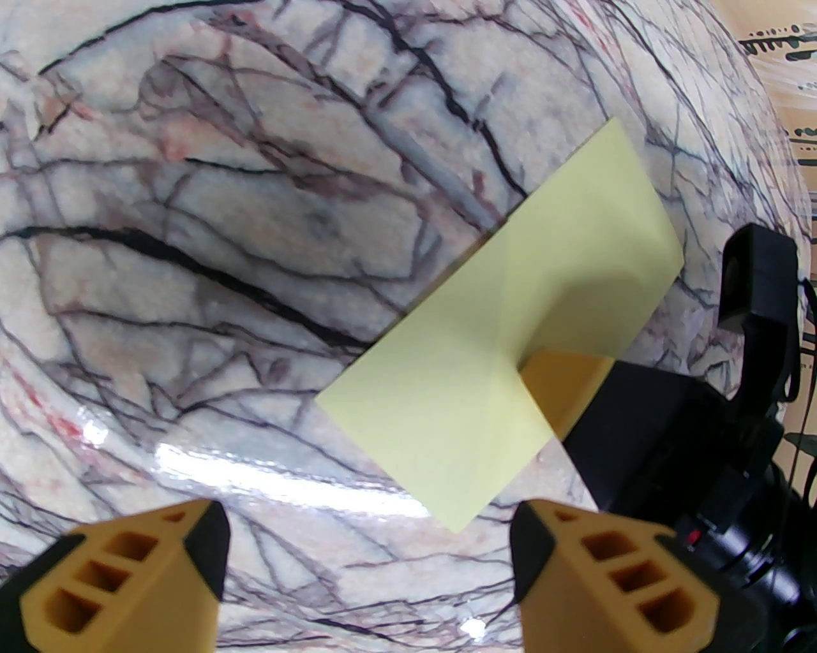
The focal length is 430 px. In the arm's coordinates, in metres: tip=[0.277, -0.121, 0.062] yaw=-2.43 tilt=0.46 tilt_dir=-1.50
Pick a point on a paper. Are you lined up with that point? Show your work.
Paper: pixel (585, 259)
Spot straight below the gripper: (302, 428)
Gap right in the image: about 0.127 m
Gap up in the image: about 0.060 m
Image right, in the arm's axes = (cos(yaw), sin(yaw)) = (cos(-2.43), sin(-2.43)) = (-0.757, -0.653)
Image up, in the arm's axes = (-sin(yaw), cos(yaw)) = (0.653, -0.757)
Move = gap right * image right + gap up * image up = 0.127 * (-0.757, -0.653) + 0.060 * (0.653, -0.757) = (-0.057, -0.128) m
Goal = tip + move = (0.277, -0.121) + (-0.057, -0.128) = (0.220, -0.249) m
Length of the move = sqrt((-0.057)^2 + (-0.128)^2) = 0.140 m
Lined up (within 0.02 m)? 0.140 >= 0.02, so no
